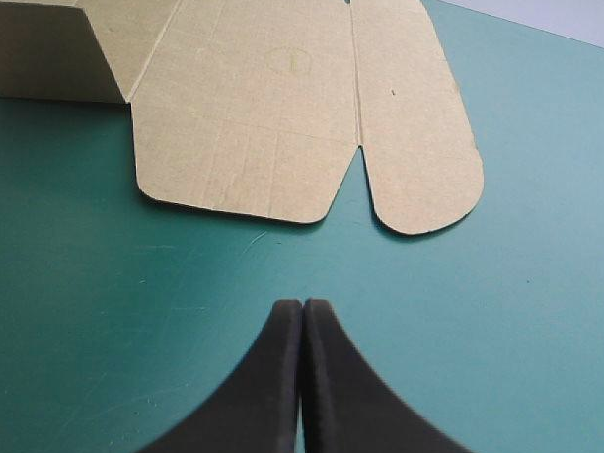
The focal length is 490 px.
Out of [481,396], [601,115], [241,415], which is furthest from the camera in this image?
[601,115]

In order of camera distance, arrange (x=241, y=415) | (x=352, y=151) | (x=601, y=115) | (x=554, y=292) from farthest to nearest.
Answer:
(x=601, y=115) > (x=352, y=151) > (x=554, y=292) > (x=241, y=415)

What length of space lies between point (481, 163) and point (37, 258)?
1.065ft

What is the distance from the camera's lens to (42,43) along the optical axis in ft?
1.016

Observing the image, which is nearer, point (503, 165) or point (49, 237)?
point (49, 237)

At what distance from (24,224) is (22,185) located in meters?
0.034

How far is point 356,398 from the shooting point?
0.079 metres

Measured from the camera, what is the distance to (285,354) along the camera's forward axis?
0.092 metres

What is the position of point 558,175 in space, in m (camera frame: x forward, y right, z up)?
(0.401, 0.208, 0.042)

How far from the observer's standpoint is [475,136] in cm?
42.1

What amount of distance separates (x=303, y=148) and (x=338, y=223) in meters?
0.078

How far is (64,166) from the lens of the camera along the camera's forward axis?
0.323 meters

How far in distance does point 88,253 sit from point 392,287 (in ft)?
0.588

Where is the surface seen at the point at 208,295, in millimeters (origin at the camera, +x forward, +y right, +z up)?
(274, -52, -38)

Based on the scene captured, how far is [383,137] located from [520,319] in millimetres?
176

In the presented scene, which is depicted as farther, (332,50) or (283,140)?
(332,50)

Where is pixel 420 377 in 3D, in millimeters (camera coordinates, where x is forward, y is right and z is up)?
(260, 62, -79)

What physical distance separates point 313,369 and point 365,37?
488 mm

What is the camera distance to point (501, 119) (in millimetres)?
446

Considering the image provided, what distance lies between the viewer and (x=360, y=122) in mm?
409

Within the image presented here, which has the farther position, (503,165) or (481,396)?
(503,165)

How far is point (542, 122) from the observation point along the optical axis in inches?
17.81

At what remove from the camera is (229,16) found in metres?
0.499
